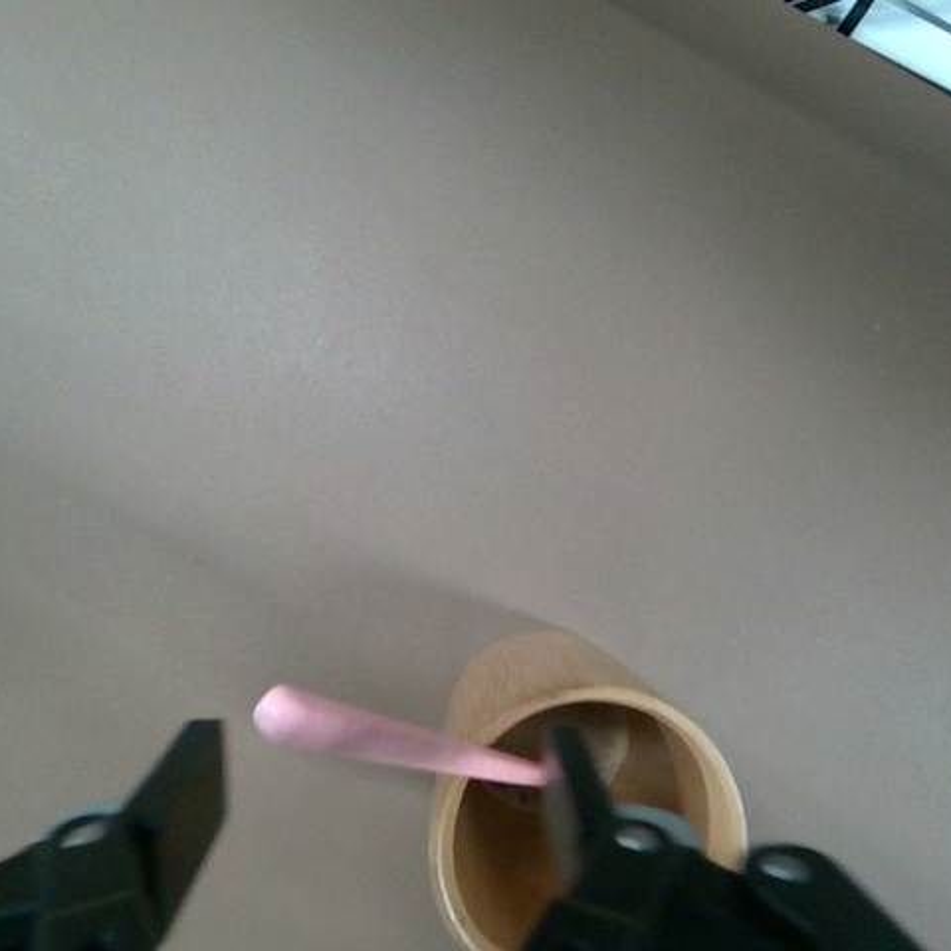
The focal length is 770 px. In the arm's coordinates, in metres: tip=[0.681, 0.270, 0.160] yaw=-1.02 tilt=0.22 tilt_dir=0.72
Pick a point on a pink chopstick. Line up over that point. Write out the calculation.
Pink chopstick: pixel (399, 739)
Going straight down, the gripper lands at: (426, 658)
Error right in the image ≈ 0.004 m
Error up in the image ≈ 0.006 m (measured parallel to the ground, though from here the point appears below the landing spot)
Image right, in the arm's axes = (cos(yaw), sin(yaw)) = (cos(-1.02), sin(-1.02)) = (0.523, -0.852)
Image up, in the arm's axes = (-sin(yaw), cos(yaw)) = (0.852, 0.523)
Move = error right · image right + error up · image up = 0.004 · (0.523, -0.852) + 0.006 · (0.852, 0.523) = (0.007, 0.000) m
Goal = tip + move = (0.681, 0.270) + (0.007, 0.000) = (0.688, 0.270) m
Distance to move = √(0.007² + 0.000²) = 0.007 m
Lined up before the move (within 0.02 m)? 0.007 < 0.02, so yes
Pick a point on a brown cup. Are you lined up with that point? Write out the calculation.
Brown cup: pixel (498, 868)
Going straight down, the gripper lands at: (426, 658)
Error right in the image ≈ 0.027 m
Error up in the image ≈ -0.056 m
Image right, in the arm's axes = (cos(yaw), sin(yaw)) = (cos(-1.02), sin(-1.02)) = (0.523, -0.852)
Image up, in the arm's axes = (-sin(yaw), cos(yaw)) = (0.852, 0.523)
Move = error right · image right + error up · image up = 0.027 · (0.523, -0.852) + (-0.056) · (0.852, 0.523) = (-0.034, -0.052) m
Goal = tip + move = (0.681, 0.270) + (-0.034, -0.052) = (0.647, 0.218) m
Distance to move = √((-0.034)² + (-0.052)²) = 0.062 m
Lined up (within 0.02 m)? 0.062 ≥ 0.02, so no
